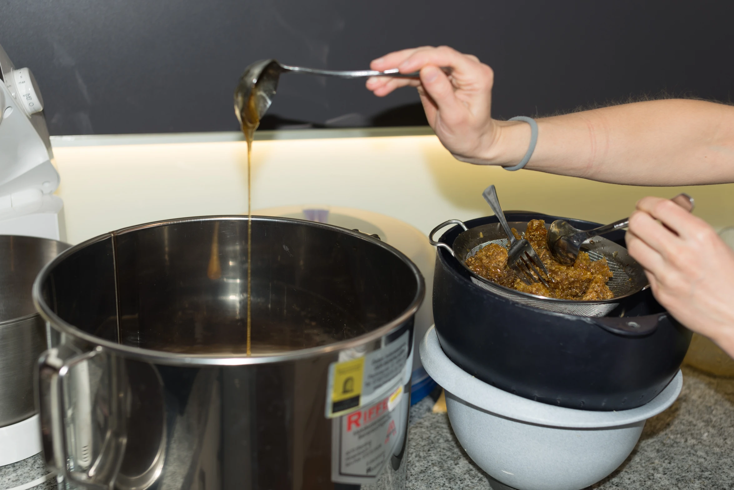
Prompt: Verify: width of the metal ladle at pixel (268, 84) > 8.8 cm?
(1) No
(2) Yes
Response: 1

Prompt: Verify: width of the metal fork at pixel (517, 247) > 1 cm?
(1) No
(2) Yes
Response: 2

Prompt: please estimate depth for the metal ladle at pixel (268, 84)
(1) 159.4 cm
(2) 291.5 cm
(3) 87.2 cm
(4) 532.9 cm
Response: 3

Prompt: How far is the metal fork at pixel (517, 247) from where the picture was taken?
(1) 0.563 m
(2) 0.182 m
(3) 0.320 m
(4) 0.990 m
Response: 4

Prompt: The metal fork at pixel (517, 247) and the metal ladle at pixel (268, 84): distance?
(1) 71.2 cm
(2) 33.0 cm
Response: 2

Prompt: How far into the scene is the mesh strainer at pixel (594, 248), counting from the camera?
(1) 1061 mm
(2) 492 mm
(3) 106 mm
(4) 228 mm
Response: 1

